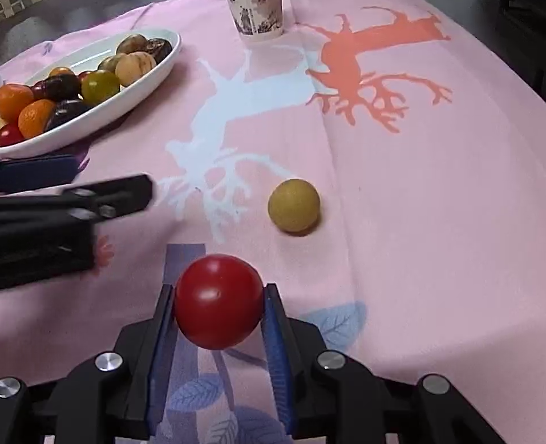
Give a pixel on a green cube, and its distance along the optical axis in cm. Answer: I can't see the green cube here.
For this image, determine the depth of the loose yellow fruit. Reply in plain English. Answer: Looks like 17.5 centimeters.
